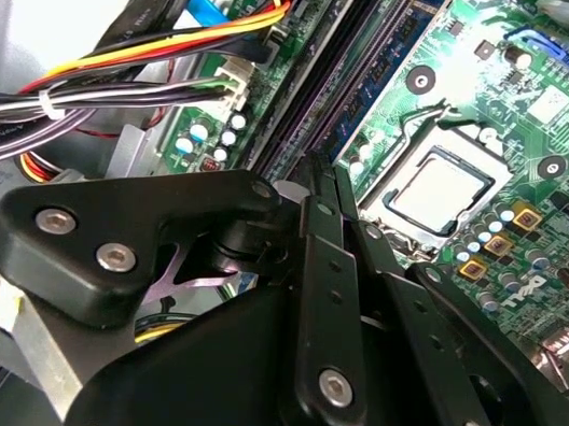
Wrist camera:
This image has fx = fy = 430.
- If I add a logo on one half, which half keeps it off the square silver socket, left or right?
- Left.
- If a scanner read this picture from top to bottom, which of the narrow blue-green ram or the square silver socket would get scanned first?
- The narrow blue-green ram.
